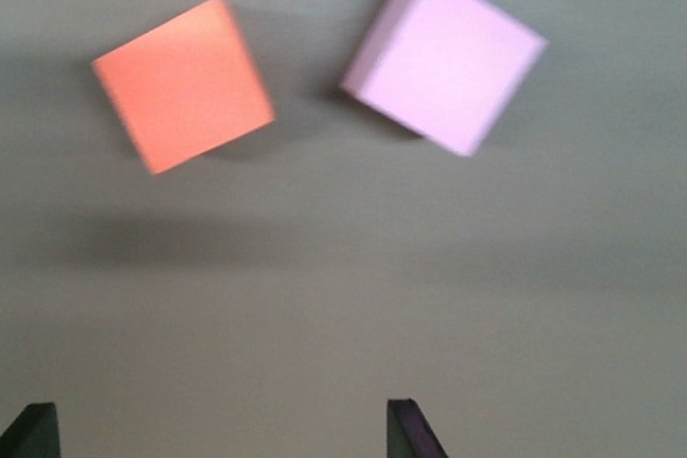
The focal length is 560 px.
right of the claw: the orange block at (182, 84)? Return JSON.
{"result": false}
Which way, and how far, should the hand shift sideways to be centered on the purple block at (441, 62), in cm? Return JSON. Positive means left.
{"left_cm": -9.1}
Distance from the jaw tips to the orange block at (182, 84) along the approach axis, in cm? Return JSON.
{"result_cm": 9.6}
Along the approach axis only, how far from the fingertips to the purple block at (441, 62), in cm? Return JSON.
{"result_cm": 9.4}
